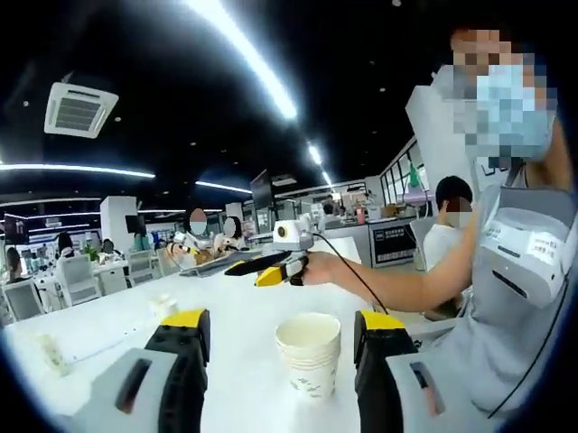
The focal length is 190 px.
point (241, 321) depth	0.4 m
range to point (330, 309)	0.4 m
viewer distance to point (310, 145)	4.0 m
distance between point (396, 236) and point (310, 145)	2.7 m
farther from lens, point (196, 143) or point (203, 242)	point (196, 143)
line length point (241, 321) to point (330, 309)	0.2 m
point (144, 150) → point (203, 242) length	2.6 m
